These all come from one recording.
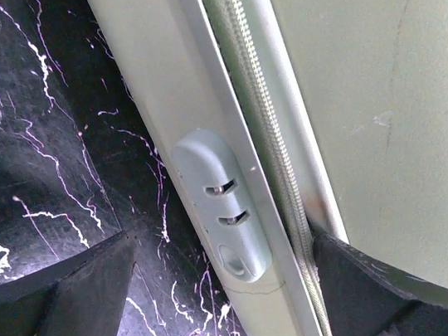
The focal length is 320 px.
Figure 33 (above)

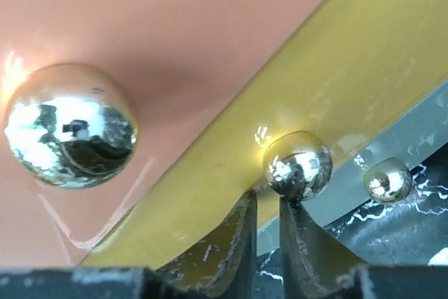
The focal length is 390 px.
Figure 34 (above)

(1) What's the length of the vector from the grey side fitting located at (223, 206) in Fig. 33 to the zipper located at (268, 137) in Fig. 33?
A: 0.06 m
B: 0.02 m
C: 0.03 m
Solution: C: 0.03 m
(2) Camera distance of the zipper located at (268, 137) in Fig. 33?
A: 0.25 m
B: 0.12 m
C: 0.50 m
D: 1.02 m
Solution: B: 0.12 m
